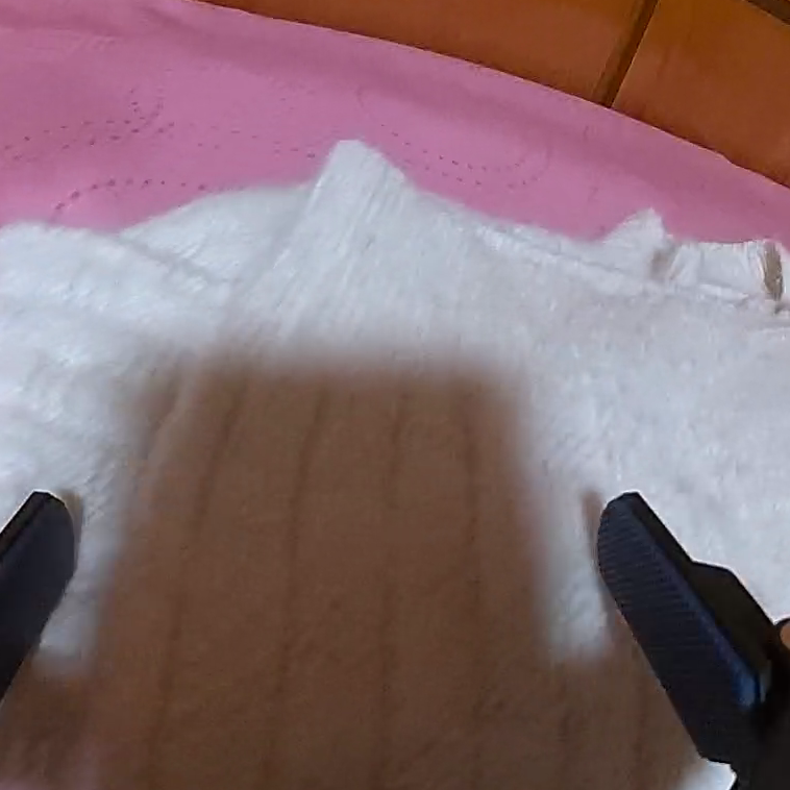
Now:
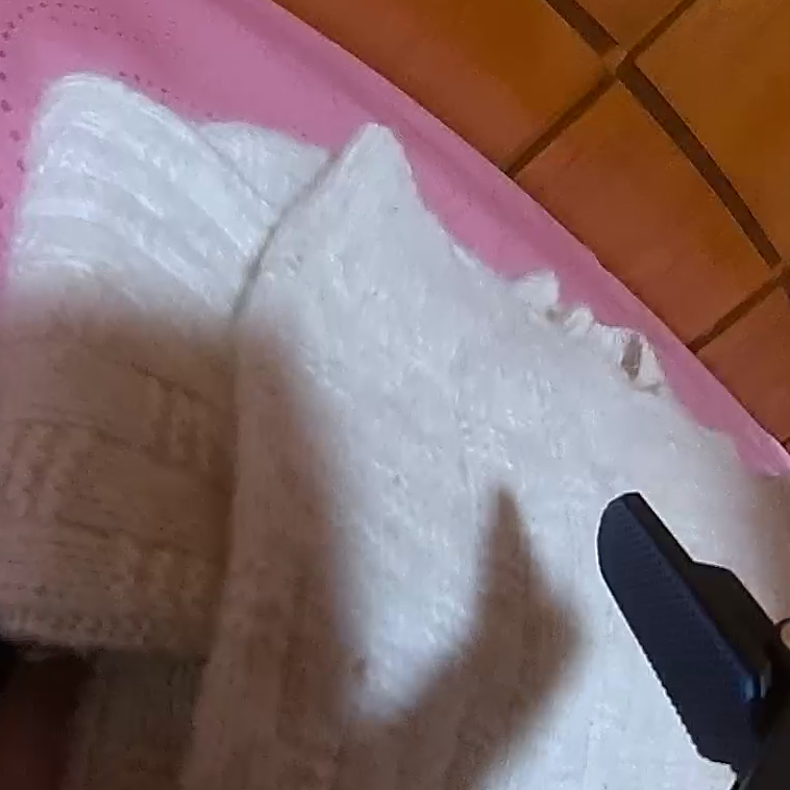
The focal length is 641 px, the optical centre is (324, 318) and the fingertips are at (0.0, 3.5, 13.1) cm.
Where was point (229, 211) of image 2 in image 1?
[175, 315]
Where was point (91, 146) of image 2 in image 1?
[9, 311]
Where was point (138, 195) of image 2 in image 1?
[56, 350]
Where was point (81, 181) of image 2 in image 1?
out of view
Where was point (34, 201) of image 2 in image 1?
out of view
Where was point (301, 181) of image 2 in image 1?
[269, 243]
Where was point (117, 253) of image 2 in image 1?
[32, 439]
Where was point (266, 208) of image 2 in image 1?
[225, 291]
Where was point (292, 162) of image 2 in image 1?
[267, 219]
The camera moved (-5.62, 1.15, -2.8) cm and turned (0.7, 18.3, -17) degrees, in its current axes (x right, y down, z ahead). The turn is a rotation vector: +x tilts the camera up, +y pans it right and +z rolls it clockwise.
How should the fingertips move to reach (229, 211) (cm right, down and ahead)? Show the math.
Same point in image 1: (175, 315)
Lens distortion: small
With the camera's turn undone = (175, 315) rotated by (-0.7, -18.3, 17) degrees = (-56, 240)
Parallax in x = -56 - 229 = -285 px
Pixels from centre = -56 - 324 = -380 px
Depth = (focal length * move right - pixels from centre * move ahead) / parallax = (641 * (-5.62) - (-380) * (-2.8)) / (-285) = (-3602.42 - 1064) / (-285) = -4666.42 / (-285) = 16.4 cm
Right of the camera = (x - centre x) * depth / focal length = (229 - 324) * 16.4 / 641 = -2.4 cm
Down from the camera = (y - centre y) * depth / focal length = (211 - 318) * 16.4 / 641 = -2.7 cm
From the fingertips = (right, down, depth) - fingertips = (-2.4, -2.7, 16.4) - (0.0, 3.5, 13.1) = (-2.4, -6.2, 3.3) cm
Is that point where the fingertips would close? no
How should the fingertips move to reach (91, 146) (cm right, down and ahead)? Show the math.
Same point in image 1: (9, 311)
Lens distortion: significant, but it mostly cancels in the depth
With the camera's turn undone = (9, 311) rotated by (-0.7, -18.3, 17) degrees = (-280, 168)
Parallax in x = -280 - 91 = -371 px
Pixels from centre = -280 - 324 = -604 px
Depth = (focal length * move right - pixels from centre * move ahead) / parallax = (641 * (-5.62) - (-604) * (-2.8)) / (-371) = (-3602.42 - 1691.2) / (-371) = -5293.62 / (-371) = 14.3 cm
Right of the camera: about -5.6 cm
Down from the camera: about -4.1 cm
From the fingertips = (right, down, depth) - fingertips = (-5.6, -4.1, 14.3) - (0.0, 3.5, 13.1) = (-5.6, -7.6, 1.2) cm
Is that point where the fingertips would close? no
